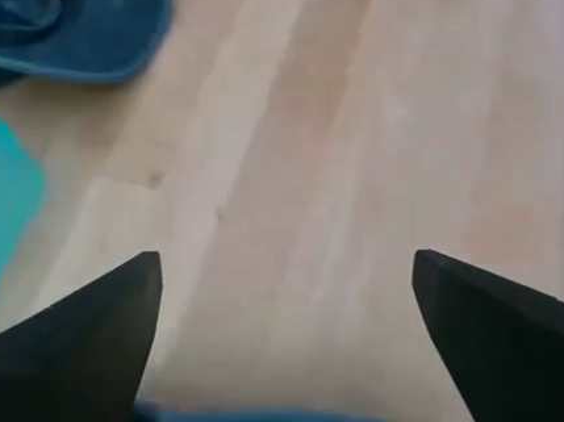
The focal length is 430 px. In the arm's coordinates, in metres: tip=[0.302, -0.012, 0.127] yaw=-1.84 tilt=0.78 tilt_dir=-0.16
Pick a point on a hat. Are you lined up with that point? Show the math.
Hat: at (0, 15)
Spot straight below the gripper: (287, 326)
Error right in the image ≈ -0.221 m
Error up in the image ≈ 0.242 m
Image right, in the arm's axes = (cos(yaw), sin(yaw)) = (cos(-1.84), sin(-1.84)) = (-0.266, -0.964)
Image up, in the arm's axes = (-sin(yaw), cos(yaw)) = (0.964, -0.266)
Move = error right × image right + error up × image up = -0.221 × (-0.266, -0.964) + 0.242 × (0.964, -0.266) = (0.292, 0.149) m
Target = tip + move = (0.302, -0.012) + (0.292, 0.149) = (0.594, 0.137) m
Length of the move = √(0.292² + 0.149²) = 0.328 m
Lined up (within 0.02 m)? 0.328 ≥ 0.02, so no
